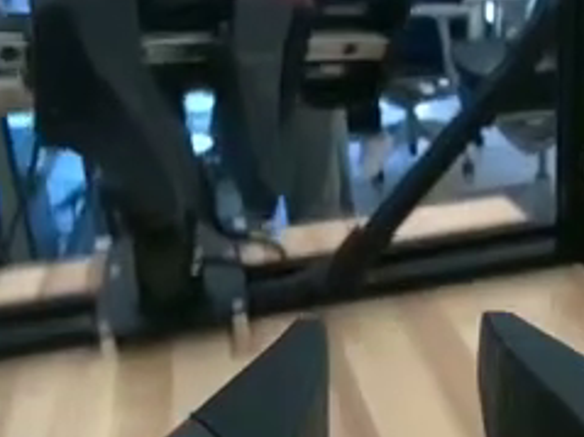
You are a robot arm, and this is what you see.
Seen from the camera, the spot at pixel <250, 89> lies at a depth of 25.7 centimeters.
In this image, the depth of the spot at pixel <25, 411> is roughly 57.5 centimeters.
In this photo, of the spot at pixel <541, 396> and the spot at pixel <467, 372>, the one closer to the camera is the spot at pixel <541, 396>.
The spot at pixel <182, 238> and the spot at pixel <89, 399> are 14.7 centimeters apart.
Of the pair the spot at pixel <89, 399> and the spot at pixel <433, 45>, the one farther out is the spot at pixel <433, 45>.
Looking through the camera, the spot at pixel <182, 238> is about 65.2 centimeters away.
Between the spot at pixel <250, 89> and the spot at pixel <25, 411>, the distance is 40.6 centimeters.
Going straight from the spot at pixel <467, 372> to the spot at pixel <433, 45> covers 264.7 centimeters.
